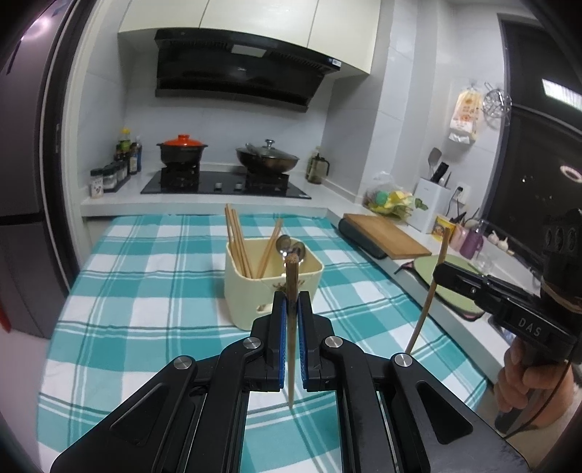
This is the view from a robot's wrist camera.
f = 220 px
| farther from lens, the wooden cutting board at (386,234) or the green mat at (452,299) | the wooden cutting board |
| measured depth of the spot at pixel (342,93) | 111.8 centimeters |
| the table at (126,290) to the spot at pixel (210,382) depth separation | 31.8 centimeters |
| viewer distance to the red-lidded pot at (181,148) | 81.7 centimeters |
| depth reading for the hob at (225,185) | 95.5 centimeters |
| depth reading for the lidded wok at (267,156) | 92.9 centimeters |
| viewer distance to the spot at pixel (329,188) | 130.2 centimeters |
